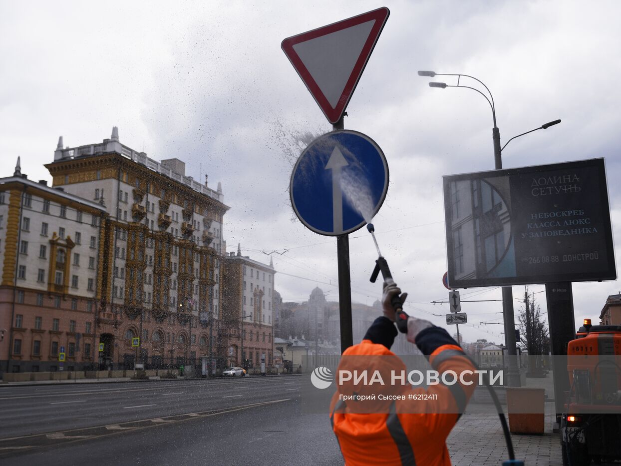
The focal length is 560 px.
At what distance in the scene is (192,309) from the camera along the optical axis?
71.5 m

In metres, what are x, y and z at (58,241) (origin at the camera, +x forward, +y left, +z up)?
(56.90, 25.77, -0.86)

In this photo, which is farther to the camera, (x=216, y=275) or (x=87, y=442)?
(x=216, y=275)

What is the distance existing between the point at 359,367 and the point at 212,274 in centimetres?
7511

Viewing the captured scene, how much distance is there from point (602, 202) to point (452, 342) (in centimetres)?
903

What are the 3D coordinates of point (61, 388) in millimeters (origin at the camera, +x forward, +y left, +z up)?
(29991, 13393, -8380)

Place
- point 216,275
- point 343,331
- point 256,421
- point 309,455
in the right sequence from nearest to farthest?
point 343,331 → point 309,455 → point 256,421 → point 216,275

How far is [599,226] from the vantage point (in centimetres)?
967

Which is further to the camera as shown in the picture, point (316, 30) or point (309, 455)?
point (309, 455)

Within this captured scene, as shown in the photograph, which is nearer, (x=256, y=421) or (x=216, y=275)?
(x=256, y=421)

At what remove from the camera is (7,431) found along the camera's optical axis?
1067cm

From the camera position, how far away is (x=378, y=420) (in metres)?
2.15

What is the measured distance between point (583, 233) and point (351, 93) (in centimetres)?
780

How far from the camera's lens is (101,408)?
1576cm

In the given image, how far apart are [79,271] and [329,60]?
61544mm

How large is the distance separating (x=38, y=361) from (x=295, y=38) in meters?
57.2

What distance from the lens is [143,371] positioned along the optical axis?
49.5m

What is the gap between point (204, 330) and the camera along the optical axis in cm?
7821

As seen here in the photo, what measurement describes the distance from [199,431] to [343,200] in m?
9.05

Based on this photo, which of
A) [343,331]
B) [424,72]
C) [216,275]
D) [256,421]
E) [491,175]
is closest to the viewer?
[343,331]

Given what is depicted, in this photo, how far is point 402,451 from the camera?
2.10 metres

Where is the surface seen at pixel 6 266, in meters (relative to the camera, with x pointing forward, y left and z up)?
(51.77, 28.31, -3.11)

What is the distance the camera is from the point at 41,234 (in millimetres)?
55389
